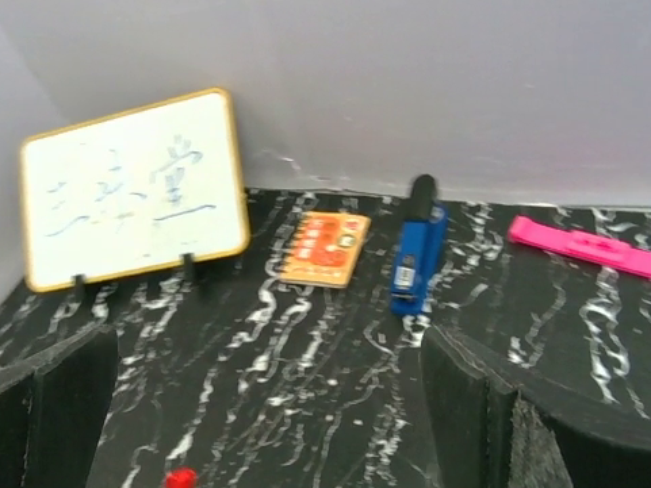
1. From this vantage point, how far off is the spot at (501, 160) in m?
0.589 metres.
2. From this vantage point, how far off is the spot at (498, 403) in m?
0.095 metres.
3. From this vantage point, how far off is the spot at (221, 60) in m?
0.634 metres.
